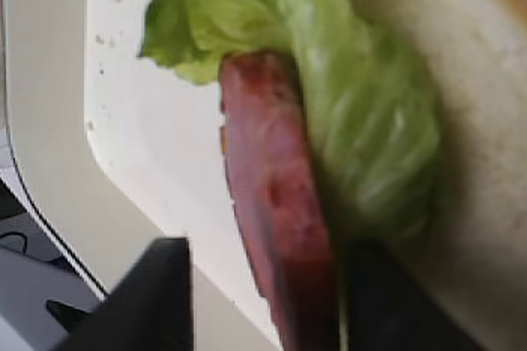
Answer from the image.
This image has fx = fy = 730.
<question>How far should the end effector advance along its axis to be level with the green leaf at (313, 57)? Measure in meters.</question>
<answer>0.011 meters</answer>
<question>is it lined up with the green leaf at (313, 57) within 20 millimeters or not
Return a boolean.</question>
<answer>false</answer>
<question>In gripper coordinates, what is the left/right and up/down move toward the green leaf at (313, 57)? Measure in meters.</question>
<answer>0.007 meters right and 0.037 meters up</answer>
